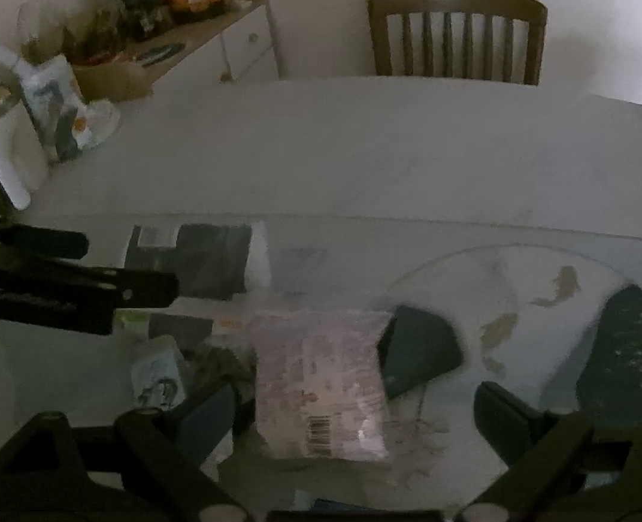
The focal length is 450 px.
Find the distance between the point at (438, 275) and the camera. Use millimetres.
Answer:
I'd say 312 mm.
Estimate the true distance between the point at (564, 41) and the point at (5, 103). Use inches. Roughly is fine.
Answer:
About 49 in, straight-line.
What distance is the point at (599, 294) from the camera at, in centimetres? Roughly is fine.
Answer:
Around 27 cm.
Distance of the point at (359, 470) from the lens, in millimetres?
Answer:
It's roughly 222 mm from the lens.
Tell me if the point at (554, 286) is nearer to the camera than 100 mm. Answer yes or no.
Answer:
No.
